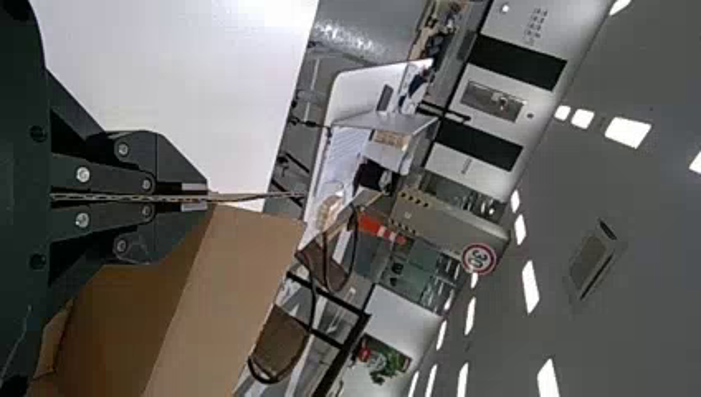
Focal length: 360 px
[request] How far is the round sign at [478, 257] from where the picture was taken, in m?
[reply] 4.829m
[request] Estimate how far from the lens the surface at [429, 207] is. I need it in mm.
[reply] 8243mm
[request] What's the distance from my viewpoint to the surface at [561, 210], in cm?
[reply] 543.2cm
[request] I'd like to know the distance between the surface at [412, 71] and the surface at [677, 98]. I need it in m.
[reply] 3.753m
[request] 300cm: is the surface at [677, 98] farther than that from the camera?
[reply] Yep
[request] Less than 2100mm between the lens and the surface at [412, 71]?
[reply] Yep
